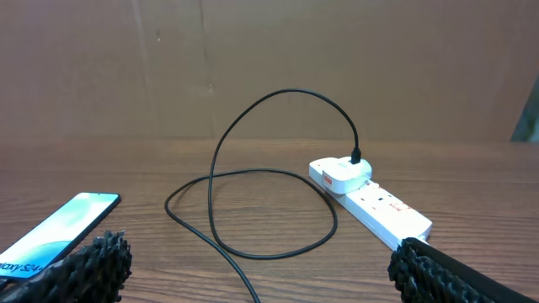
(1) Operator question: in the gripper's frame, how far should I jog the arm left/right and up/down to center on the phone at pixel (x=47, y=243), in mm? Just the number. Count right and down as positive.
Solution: (-276, 176)
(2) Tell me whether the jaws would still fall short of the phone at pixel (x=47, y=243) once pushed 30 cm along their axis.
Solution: No
